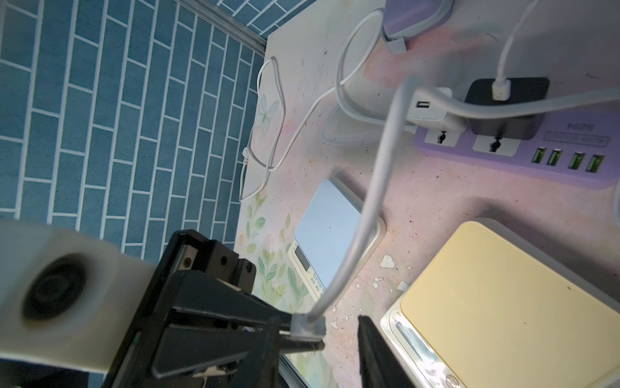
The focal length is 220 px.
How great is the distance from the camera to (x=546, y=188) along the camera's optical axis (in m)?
0.202

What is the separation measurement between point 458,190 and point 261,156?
46.5cm

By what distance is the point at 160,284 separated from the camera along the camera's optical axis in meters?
0.114

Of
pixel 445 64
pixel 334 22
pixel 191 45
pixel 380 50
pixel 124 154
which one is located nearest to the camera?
pixel 445 64

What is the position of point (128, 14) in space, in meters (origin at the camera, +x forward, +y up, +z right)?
(0.478, 0.382, -0.405)

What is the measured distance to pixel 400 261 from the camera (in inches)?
11.47

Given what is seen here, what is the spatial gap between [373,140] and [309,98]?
19.7 cm

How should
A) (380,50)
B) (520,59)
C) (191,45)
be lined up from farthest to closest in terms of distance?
(191,45)
(380,50)
(520,59)

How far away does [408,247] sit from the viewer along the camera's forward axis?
286 mm

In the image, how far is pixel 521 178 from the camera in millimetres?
214

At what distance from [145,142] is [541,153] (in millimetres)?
703

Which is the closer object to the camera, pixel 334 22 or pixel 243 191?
pixel 334 22

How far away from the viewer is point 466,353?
20.5cm

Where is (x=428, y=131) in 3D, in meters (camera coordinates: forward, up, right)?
(0.253, 0.076, 0.134)

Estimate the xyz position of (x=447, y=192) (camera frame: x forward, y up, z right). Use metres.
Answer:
(0.260, 0.010, 0.160)

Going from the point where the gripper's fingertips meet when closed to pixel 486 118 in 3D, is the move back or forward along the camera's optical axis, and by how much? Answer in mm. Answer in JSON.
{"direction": "forward", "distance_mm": 81}

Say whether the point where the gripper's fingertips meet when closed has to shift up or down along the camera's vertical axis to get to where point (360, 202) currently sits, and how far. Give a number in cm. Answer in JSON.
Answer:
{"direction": "up", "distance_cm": 4.9}

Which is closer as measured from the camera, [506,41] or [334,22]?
[506,41]

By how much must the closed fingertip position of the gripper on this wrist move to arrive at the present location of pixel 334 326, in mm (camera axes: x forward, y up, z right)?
(263, -140, 35)

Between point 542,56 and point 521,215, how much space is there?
0.147m

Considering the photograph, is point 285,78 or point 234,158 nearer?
point 285,78

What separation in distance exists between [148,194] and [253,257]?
0.994 ft

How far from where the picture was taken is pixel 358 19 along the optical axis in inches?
15.24

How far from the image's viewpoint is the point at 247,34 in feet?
2.046

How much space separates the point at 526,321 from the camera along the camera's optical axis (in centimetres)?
17.9

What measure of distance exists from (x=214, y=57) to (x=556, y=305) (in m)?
0.773

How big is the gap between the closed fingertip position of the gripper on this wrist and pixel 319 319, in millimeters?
13
